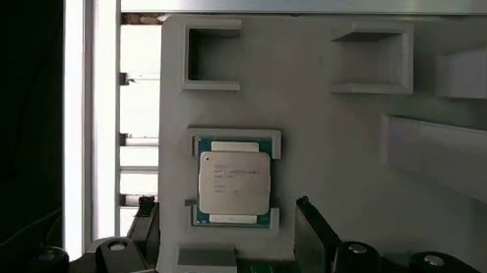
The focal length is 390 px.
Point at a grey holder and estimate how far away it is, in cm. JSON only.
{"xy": [374, 50], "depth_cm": 24.3}
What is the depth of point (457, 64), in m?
0.229
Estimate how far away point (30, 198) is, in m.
1.079
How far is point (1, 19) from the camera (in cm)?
107.0
